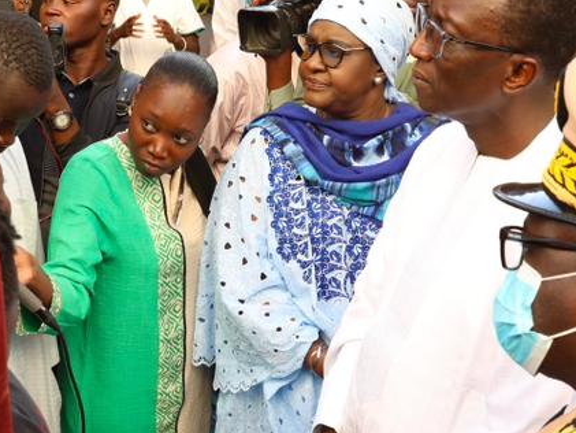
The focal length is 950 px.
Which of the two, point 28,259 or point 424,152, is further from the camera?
point 424,152

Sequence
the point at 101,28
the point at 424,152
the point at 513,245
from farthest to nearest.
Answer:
1. the point at 101,28
2. the point at 424,152
3. the point at 513,245

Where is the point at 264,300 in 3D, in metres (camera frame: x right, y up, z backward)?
(-0.07, -0.23, -2.55)

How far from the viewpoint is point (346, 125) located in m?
2.62

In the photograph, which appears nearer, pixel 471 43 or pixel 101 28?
pixel 471 43

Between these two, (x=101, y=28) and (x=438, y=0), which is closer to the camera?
(x=438, y=0)

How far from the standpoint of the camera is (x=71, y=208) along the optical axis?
8.32 feet

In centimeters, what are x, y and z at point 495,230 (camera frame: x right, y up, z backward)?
(41, -3, -195)

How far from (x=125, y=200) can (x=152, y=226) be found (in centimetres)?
11

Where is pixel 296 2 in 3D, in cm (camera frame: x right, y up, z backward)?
(2, 77, -346)

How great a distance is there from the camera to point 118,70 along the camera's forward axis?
149 inches

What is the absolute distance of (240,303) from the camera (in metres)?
2.54

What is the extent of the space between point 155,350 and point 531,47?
1306 millimetres

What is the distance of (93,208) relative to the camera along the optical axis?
100 inches

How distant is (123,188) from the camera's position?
2.60m

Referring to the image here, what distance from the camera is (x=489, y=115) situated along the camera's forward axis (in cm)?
208

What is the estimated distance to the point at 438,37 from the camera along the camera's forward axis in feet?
6.86

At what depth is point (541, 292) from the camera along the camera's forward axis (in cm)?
139

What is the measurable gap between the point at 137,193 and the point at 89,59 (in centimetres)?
126

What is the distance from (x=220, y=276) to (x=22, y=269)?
0.75m

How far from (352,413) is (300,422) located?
51 centimetres

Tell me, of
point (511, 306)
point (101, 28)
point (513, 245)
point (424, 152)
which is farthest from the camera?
point (101, 28)

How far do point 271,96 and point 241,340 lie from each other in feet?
4.67
